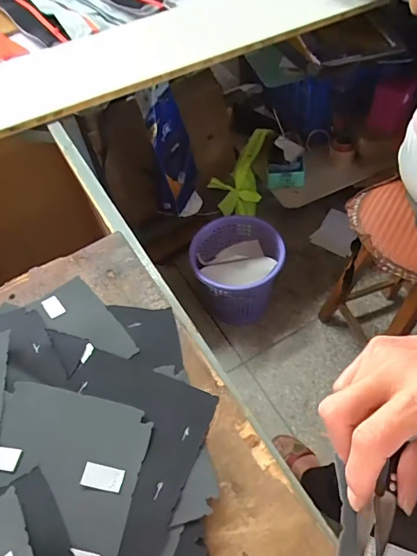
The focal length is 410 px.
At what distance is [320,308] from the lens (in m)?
1.44

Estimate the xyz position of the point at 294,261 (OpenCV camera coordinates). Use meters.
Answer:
(0.339, -0.063, 1.610)

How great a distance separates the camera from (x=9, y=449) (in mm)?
405

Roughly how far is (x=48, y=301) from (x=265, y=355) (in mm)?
933

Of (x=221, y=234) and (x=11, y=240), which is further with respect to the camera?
(x=221, y=234)

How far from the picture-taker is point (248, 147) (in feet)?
5.52

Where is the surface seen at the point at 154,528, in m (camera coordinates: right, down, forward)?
(-0.048, 0.222, 0.362)

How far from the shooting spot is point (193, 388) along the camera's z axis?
1.552 feet

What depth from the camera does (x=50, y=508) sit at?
36.9 centimetres

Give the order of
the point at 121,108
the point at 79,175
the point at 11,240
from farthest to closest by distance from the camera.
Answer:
the point at 121,108 → the point at 11,240 → the point at 79,175

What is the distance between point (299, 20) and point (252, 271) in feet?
3.35

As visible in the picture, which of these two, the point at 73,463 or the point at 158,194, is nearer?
the point at 73,463

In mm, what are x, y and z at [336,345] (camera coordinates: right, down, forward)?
(427, 223, 1357)

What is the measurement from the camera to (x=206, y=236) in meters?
1.37

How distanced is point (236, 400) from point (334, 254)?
1.21 metres

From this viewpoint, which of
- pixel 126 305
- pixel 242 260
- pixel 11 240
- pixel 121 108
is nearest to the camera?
pixel 126 305

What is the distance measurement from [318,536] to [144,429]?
19.6 cm

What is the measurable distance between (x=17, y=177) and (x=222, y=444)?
2.949 feet

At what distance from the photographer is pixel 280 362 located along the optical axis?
1348 millimetres

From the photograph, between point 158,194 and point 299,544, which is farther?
point 158,194

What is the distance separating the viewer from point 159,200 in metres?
1.41

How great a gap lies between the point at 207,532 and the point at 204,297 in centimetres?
119.0

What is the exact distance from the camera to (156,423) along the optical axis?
0.44 metres
